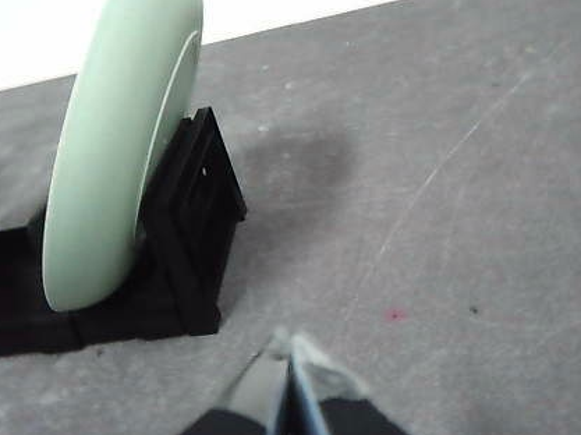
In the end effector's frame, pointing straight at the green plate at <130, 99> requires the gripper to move up.
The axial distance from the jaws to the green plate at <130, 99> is 13 cm.
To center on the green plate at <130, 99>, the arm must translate left.
